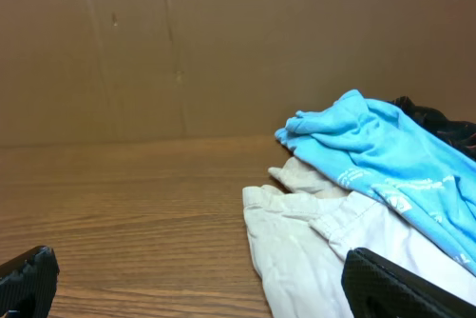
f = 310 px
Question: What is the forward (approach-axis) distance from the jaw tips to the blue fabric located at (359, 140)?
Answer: approximately 0.31 meters

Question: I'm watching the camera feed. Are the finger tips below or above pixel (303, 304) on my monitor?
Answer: above

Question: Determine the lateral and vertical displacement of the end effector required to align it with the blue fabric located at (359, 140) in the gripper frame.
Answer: 0.21 meters right, 0.09 meters down

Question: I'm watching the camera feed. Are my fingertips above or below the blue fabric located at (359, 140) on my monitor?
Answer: below

